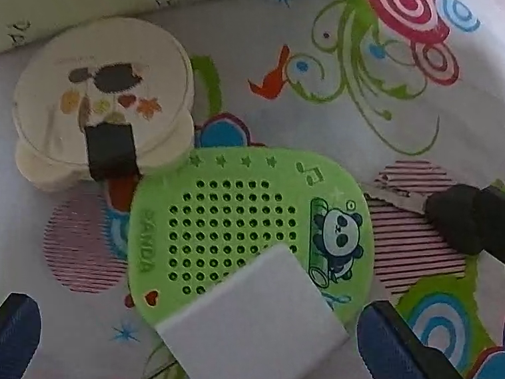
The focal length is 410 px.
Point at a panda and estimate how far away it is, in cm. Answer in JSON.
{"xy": [338, 234], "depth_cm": 14.3}
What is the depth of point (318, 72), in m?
0.17
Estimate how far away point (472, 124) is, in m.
0.17
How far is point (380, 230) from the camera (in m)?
0.15
